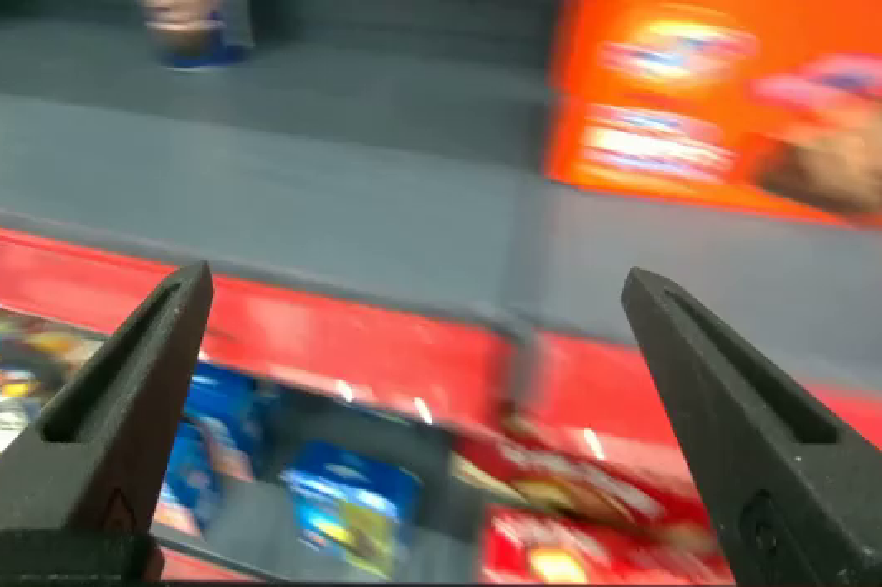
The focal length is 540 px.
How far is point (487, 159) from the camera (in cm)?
27.4
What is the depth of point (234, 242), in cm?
22.2
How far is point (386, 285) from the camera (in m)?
0.201
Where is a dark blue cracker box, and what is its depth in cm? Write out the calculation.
Location: (189, 503)
Edges: (181, 530), (204, 438)
Apparent size = √((204 − 181)² + (530 − 438)²) = 95 px
Physical size ≈ 8.9 cm
Distance from the camera = focal length × physical size ÷ apparent size = 540 × 8.9 ÷ 95 = 50.6 cm
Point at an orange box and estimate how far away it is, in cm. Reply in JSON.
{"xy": [740, 106], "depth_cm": 20.4}
